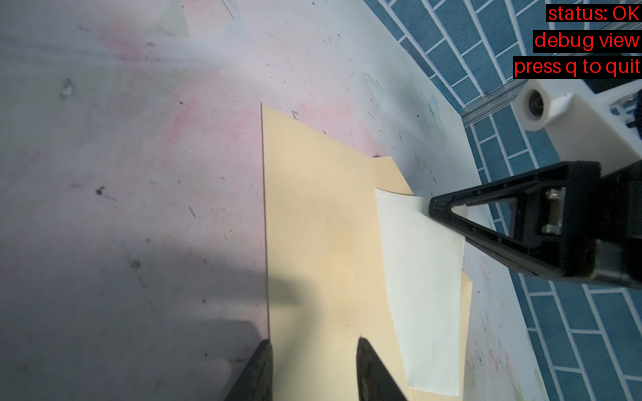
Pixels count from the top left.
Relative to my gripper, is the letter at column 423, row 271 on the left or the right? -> Right.
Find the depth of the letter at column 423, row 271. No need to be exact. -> About 18 centimetres.
